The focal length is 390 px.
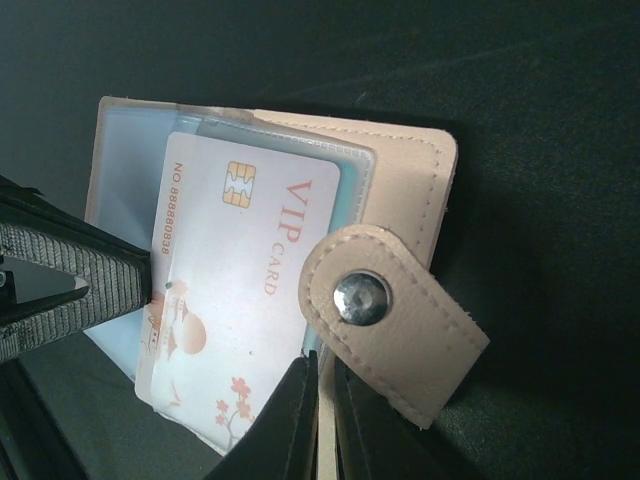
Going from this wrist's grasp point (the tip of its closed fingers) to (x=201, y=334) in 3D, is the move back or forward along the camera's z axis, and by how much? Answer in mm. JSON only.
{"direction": "forward", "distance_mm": 19}

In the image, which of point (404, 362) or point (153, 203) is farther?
point (153, 203)

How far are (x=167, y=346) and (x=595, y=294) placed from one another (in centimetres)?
11.4

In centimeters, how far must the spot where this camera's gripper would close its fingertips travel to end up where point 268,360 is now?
1.7

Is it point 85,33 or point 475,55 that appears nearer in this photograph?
point 475,55

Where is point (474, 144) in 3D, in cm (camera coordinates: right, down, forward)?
(3.5, -2.1, 8.5)

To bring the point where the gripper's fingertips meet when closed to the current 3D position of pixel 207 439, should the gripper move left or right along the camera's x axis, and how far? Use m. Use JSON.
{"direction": "left", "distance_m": 0.036}

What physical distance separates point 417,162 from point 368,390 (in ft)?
0.157

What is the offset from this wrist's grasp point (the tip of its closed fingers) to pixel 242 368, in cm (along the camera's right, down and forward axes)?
(-2.3, 0.1, 1.1)

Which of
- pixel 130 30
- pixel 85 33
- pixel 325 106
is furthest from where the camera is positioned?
pixel 85 33

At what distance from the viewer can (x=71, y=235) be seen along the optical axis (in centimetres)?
11.0

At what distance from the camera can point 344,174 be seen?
9.1 cm

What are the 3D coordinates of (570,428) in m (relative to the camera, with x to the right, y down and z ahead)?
(0.047, 0.035, 0.072)

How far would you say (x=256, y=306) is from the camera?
0.103m

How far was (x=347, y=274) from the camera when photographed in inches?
2.69

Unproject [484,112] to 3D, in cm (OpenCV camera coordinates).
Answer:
(3.7, -2.8, 8.4)

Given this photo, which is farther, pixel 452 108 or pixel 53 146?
pixel 53 146

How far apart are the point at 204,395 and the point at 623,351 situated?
0.102m

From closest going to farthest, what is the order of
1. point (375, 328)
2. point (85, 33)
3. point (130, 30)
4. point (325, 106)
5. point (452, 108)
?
point (375, 328), point (452, 108), point (325, 106), point (130, 30), point (85, 33)

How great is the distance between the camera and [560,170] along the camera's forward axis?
7.5cm

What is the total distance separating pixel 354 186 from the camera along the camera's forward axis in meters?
0.090

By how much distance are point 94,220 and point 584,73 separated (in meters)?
0.160

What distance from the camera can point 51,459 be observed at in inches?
7.72

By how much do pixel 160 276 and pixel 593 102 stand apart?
4.68 inches

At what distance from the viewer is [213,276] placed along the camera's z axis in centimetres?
11.1

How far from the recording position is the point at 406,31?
0.315 ft
